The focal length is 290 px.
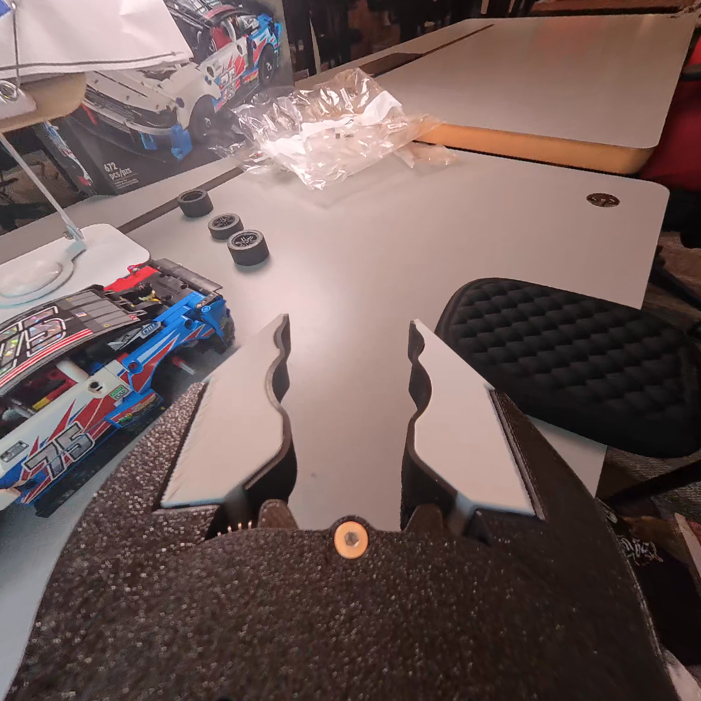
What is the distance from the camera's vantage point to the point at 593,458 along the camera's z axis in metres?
0.19

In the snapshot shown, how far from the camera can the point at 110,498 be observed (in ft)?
0.20

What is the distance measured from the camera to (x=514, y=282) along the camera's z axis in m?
0.27

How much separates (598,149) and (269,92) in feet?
1.77

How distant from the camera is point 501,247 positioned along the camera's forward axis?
329 mm

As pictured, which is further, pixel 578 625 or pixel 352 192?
pixel 352 192

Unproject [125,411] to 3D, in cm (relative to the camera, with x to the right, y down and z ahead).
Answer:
(-16.3, 4.4, 21.4)

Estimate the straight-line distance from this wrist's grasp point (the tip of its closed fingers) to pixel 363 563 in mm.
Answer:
115

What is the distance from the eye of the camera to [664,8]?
1.50m

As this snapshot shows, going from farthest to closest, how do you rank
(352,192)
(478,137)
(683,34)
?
(683,34) > (478,137) > (352,192)

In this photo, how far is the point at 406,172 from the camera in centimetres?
46.3

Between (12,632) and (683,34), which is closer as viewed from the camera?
(12,632)

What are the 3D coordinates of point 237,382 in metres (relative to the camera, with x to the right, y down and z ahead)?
(-0.036, 0.010, 0.093)

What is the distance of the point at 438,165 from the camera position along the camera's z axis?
0.47 m

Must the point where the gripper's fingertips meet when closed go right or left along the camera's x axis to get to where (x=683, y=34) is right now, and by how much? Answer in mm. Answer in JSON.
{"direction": "right", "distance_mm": 856}

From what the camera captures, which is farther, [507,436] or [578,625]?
[507,436]

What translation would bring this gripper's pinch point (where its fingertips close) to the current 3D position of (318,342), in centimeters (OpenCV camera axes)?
(-2.9, 0.7, 11.5)

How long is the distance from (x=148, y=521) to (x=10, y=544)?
0.23 meters

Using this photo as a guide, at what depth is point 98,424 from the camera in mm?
208

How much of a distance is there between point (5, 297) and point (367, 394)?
42.2 centimetres

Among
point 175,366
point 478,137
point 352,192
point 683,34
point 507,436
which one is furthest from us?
point 683,34

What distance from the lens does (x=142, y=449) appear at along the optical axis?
2.83 inches

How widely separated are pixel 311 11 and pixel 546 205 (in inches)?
133.05

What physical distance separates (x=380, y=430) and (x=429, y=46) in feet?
4.05

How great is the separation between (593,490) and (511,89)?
730 millimetres

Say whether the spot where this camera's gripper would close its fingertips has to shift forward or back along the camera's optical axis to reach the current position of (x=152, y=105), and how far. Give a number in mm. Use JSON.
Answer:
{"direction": "forward", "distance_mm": 300}

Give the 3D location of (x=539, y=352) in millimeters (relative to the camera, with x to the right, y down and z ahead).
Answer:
(141, 2, 219)
